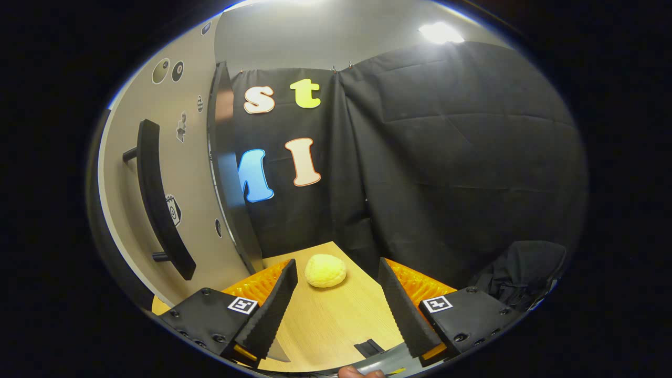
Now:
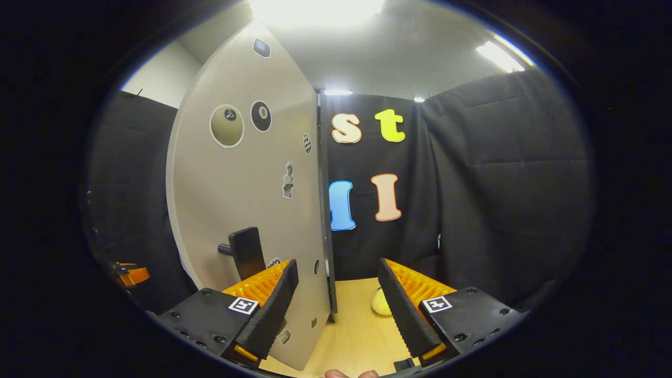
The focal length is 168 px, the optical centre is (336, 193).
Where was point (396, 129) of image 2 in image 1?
[311, 97]
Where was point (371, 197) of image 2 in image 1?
[286, 163]
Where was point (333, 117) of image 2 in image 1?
[246, 90]
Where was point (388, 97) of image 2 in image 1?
[306, 69]
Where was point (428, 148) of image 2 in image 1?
[344, 111]
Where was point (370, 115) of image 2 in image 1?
[285, 86]
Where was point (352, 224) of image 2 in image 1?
[270, 193]
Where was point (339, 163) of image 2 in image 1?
[251, 132]
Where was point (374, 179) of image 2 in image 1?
[287, 145]
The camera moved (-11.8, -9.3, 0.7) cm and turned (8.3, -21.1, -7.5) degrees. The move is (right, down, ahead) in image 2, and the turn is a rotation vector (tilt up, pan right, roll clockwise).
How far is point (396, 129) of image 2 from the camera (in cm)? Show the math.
In image 1: (311, 97)
Lens distortion: too large to triangulate
Depth: about 101.1 cm
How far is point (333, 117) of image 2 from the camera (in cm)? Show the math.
In image 1: (246, 90)
Lens distortion: too large to triangulate
Depth: about 95.4 cm
